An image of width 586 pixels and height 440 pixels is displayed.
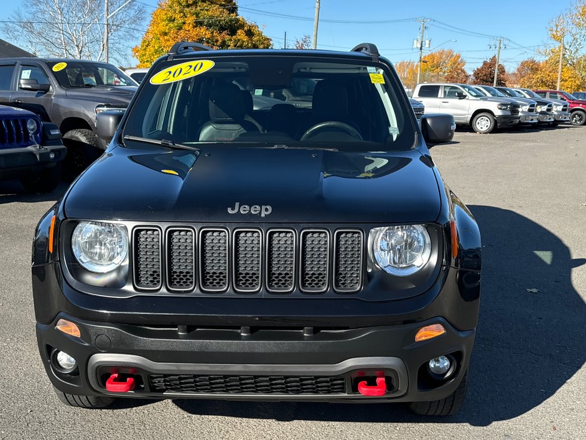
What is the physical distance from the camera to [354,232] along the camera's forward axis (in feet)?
8.23

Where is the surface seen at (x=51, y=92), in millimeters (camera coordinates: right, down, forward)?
(-3797, -2003, 9943)

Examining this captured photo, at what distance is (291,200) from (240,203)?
0.68ft

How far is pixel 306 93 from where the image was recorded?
396 centimetres

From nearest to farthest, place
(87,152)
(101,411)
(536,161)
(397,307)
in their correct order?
1. (397,307)
2. (101,411)
3. (87,152)
4. (536,161)

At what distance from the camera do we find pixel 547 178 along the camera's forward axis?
1178 cm

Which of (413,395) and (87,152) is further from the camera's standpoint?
(87,152)

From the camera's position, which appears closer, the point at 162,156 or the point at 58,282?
the point at 58,282

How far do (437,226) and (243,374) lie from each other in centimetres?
97

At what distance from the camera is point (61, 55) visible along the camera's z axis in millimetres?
47574

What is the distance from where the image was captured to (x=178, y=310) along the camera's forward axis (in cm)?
244

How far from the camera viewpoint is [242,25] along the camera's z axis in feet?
140

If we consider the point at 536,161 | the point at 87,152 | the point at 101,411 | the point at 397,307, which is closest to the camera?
the point at 397,307

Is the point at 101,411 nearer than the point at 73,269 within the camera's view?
No

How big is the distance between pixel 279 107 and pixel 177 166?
1.03 metres

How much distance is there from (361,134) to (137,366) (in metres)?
1.94

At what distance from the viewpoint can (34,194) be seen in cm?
892

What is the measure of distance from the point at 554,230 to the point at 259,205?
5.72 m

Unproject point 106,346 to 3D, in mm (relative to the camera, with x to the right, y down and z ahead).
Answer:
(-725, 492, 2467)

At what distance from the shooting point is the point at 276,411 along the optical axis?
3162 millimetres

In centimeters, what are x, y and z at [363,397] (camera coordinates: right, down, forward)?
(28, 71, 254)

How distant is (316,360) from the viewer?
2.44m

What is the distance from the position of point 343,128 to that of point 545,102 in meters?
26.1
